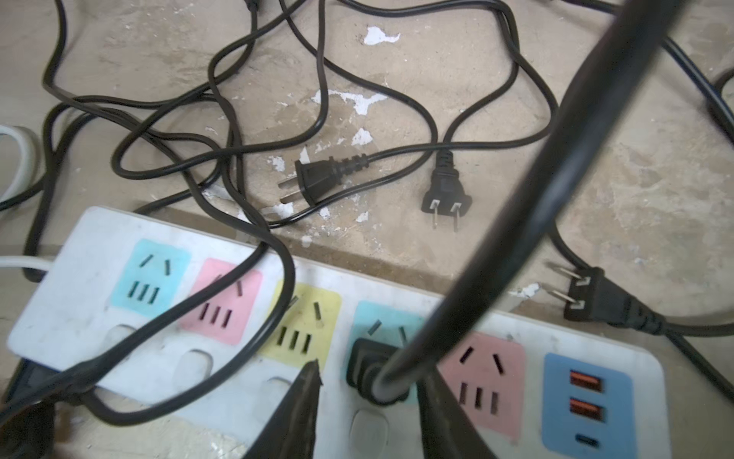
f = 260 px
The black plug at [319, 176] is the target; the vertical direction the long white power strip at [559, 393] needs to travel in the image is up.
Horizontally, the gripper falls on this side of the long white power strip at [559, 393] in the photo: left
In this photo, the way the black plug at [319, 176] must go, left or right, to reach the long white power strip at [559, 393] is right.
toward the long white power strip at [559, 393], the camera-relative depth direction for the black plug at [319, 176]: closer
